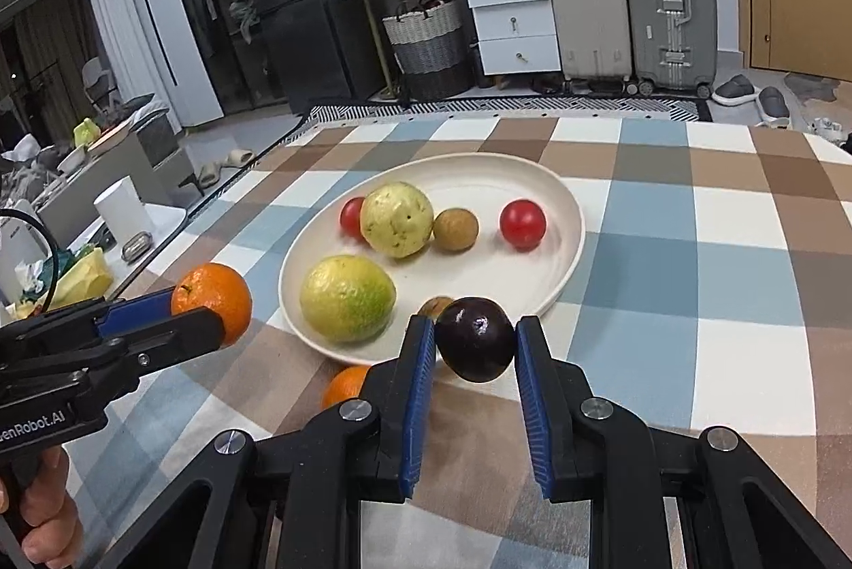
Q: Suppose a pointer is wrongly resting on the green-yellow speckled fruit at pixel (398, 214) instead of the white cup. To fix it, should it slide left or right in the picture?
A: Left
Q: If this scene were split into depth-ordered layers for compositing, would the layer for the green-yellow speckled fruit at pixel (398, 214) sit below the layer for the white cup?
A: No
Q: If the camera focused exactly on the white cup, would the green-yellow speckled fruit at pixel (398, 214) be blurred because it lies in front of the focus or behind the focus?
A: In front of the focus
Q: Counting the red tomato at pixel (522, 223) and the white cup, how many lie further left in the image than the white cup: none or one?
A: None
